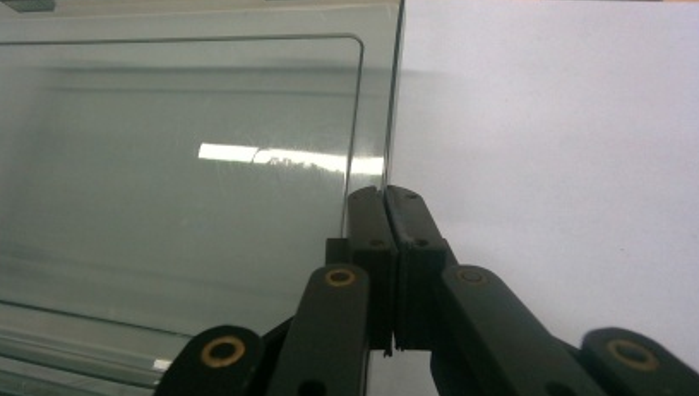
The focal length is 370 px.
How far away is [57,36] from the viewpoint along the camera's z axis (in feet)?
0.641

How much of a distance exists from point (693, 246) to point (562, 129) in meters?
0.057

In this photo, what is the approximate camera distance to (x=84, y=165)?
0.558 feet

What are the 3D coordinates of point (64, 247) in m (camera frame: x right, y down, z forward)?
(-0.125, 0.022, 0.161)

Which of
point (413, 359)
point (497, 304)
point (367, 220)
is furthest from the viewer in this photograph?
point (413, 359)

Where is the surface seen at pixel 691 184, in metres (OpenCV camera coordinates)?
(0.118, -0.005, 0.129)

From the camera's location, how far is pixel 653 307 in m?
0.122

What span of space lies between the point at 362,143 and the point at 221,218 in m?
0.062

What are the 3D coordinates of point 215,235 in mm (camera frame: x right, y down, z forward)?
(-52, 15, 144)

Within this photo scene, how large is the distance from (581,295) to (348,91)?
114mm

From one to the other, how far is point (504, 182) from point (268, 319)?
99 millimetres

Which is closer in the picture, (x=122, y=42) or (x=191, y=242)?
(x=191, y=242)

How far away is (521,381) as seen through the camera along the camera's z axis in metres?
0.048

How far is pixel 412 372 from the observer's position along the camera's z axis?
0.426 feet

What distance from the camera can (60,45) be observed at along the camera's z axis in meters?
0.193

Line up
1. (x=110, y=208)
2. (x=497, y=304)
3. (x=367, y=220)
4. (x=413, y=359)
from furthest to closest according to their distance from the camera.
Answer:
(x=110, y=208) > (x=413, y=359) > (x=367, y=220) > (x=497, y=304)

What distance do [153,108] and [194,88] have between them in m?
0.022

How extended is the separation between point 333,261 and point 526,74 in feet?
0.389

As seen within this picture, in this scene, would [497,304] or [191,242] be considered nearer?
[497,304]

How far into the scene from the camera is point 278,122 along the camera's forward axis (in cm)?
15.7

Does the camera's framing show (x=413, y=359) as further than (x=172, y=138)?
No

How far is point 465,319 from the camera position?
0.061 meters

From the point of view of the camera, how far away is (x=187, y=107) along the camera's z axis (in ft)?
0.554
